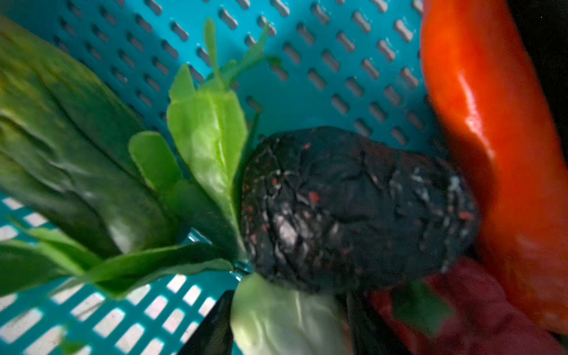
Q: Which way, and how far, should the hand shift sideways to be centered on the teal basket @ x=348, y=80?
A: That's 3.1 cm right.
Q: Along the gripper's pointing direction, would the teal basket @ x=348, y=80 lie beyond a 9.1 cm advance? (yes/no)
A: no
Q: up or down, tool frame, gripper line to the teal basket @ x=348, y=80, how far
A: Roughly 8.6 cm up.
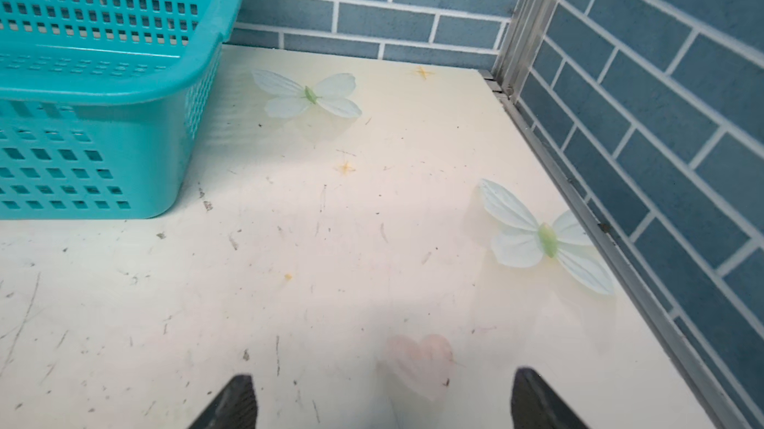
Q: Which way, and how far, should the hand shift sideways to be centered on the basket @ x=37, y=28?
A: That's 30.4 cm left.
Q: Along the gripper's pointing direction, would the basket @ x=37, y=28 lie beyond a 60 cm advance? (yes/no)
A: no
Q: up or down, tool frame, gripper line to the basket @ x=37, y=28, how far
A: Roughly 5.0 cm up.
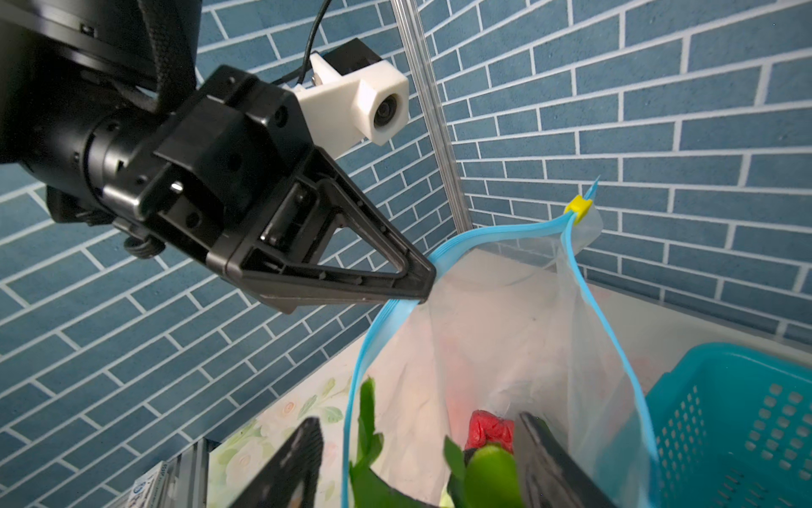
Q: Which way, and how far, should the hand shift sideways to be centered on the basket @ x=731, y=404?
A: That's 30.6 cm right.
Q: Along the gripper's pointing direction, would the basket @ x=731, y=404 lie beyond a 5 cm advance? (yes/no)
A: yes
